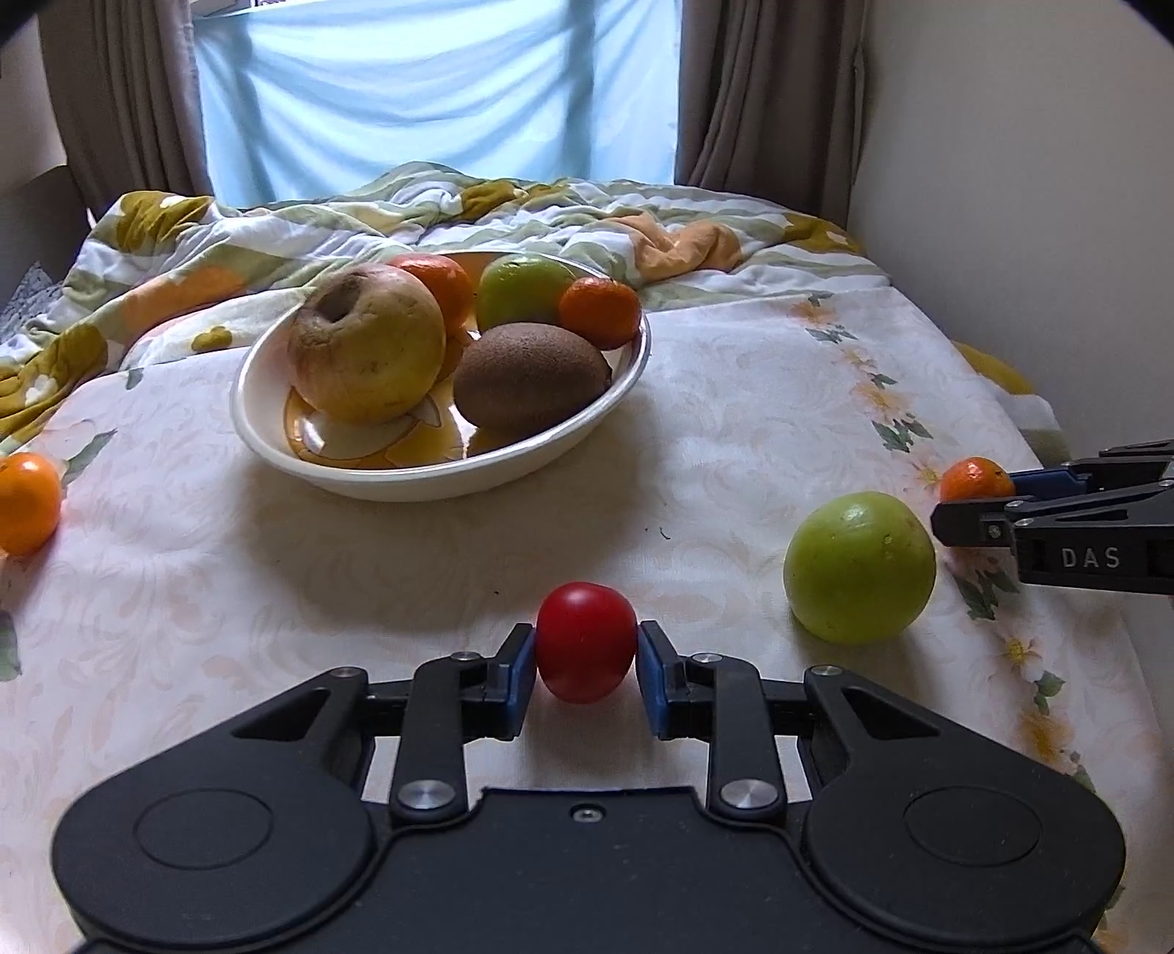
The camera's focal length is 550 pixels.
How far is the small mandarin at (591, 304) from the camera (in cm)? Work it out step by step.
Actual size ~ 3.5 cm
Opposite edges: (566, 289), (638, 332)
Size in pixels = sqrt((638 - 566)**2 + (332 - 289)**2) = 84 px
Distance = focal length * actual size / size in pixels = 550 * 3.5 / 84 = 22.9 cm
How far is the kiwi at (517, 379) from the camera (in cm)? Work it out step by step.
Actual size ~ 5.7 cm
Opposite edges: (458, 409), (590, 343)
Size in pixels = sqrt((590 - 458)**2 + (409 - 343)**2) = 148 px
Distance = focal length * actual size / size in pixels = 550 * 5.7 / 148 = 21.2 cm
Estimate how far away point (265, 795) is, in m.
0.054
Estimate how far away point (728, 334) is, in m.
0.297
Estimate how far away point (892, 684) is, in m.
0.158
